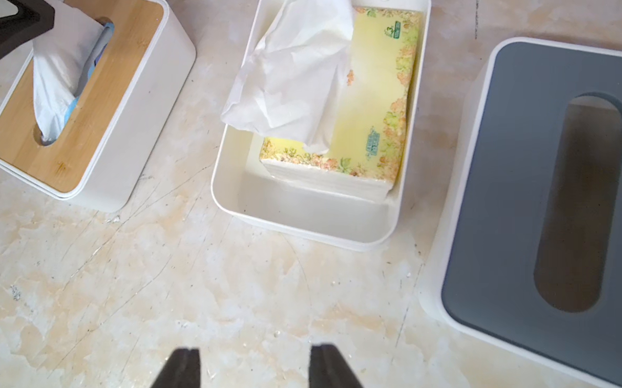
> I'd like the distance from the camera to point 313,28. Use metres. Leave out the unit.
0.265
> Find the distance between the crumpled tissue at 292,71 and the camera. Use metres. Leave out the unit.
0.252
> Say how far the crumpled tissue at 292,71 is from the yellow tissue pack at 380,103. Use metres. Leave out the unit.
0.064
> How far into the scene is point 298,377, counting from the camera? Use metres. Leave out the unit.
0.268
> Quick one: depth of the yellow tissue pack at 380,103? Use metres. Leave out the unit.
0.250
> the depth at point 529,56? Use metres. Leave out the unit.
0.250
